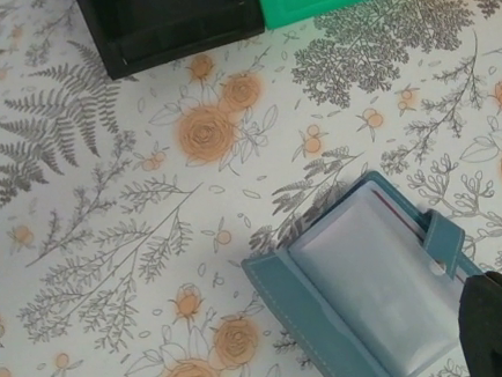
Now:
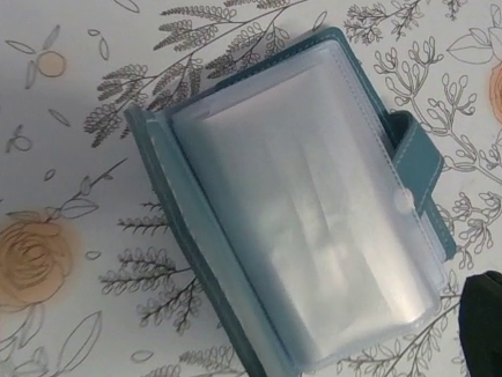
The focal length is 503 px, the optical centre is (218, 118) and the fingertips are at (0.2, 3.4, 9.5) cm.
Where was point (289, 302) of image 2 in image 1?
[378, 341]
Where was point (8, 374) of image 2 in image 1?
out of view
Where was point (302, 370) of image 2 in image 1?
out of view
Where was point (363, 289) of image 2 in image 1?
[417, 325]
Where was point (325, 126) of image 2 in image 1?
[371, 235]
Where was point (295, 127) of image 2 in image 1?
[354, 240]
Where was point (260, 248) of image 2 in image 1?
[353, 311]
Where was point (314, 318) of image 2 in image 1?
[395, 348]
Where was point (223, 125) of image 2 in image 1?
[313, 248]
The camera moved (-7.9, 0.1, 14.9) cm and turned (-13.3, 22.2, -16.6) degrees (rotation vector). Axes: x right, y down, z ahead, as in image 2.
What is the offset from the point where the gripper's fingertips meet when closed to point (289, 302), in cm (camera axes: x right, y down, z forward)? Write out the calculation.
Same point in image 1: (378, 341)
Lens distortion: small
Corrected for the turn = (378, 341) rotated by (13.3, -22.2, 16.6) degrees = (128, 214)
Shift in x = 128 - 289 = -161 px
Pixels from centre = 128 - 218 = -90 px
Depth = (focal length · move right - pixels from centre · move ahead) / shift = (503 · (-7.9) - (-90) · 14.9) / (-161) = (-3973.7 - (-1341)) / (-161) = -2632.7 / (-161) = 16.4 cm
Right of the camera = (x - centre x) · depth / focal length = (289 - 218) · 16.4 / 503 = 2.3 cm
Down from the camera = (y - centre y) · depth / focal length = (302 - 118) · 16.4 / 503 = 6.0 cm
Offset = (right, down, depth) - fingertips = (2.3, 6.0, 16.4) - (0.2, 3.4, 9.5) = (2.1, 2.6, 6.9) cm
Is that point where the fingertips would close? no
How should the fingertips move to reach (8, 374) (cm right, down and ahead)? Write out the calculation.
Same point in image 1: out of view, so can't triangulate
Estimated depth ≈ 15.2 cm
Right of the camera = (x - centre x) · depth / focal length = (8 - 218) · 15.2 / 503 = -6.3 cm
Down from the camera = (y - centre y) · depth / focal length = (374 - 118) · 15.2 / 503 = 7.7 cm
Offset = (right, down, depth) - fingertips = (-6.3, 7.7, 15.2) - (0.2, 3.4, 9.5) = (-6.5, 4.3, 5.7) cm
Is that point where the fingertips would close? no
